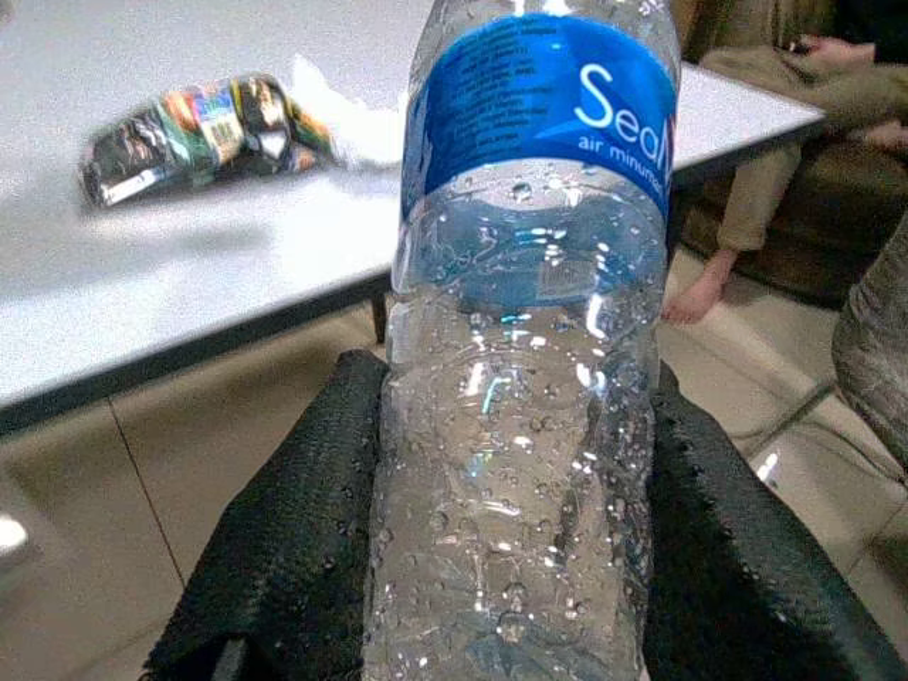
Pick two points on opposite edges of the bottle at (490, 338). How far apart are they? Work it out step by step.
Actual size ≈ 3.9 cm
Edges: (389, 332), (653, 349)
Size in the image = sqrt((653 - 389)^2 + (349 - 332)^2) = 265 px
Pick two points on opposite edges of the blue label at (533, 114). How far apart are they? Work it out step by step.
Actual size ≈ 4.5 cm
Edges: (409, 116), (675, 113)
Size in the image = sqrt((675 - 409)^2 + (116 - 113)^2) = 266 px
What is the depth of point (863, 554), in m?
0.874
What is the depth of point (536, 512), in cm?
6.6
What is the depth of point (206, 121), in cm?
29.2
